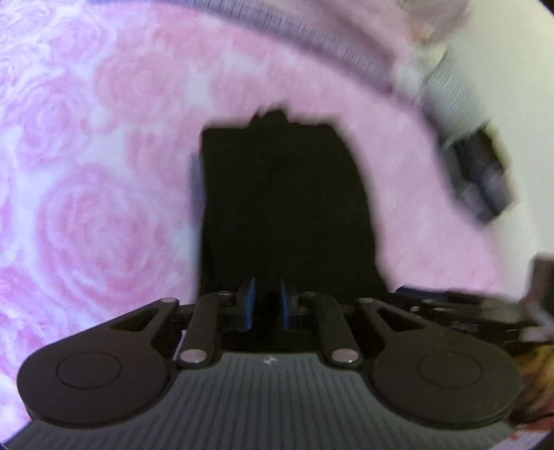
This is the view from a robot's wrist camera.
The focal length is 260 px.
[request] Need depth of point (369,99) from the camera. Answer in mm. No need to be exact. Leave out the unit.
[reply] 541
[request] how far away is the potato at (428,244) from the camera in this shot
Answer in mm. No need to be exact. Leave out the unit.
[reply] Potato not visible
[request] What's the camera's distance to the pink rose blanket at (87,208), in mm? No need to be exact. Leave out the unit.
[reply] 170
[request] Tell me the distance between the camera and point (436,169). Answer in mm. No need to be exact. Leave out the unit.
[reply] 625
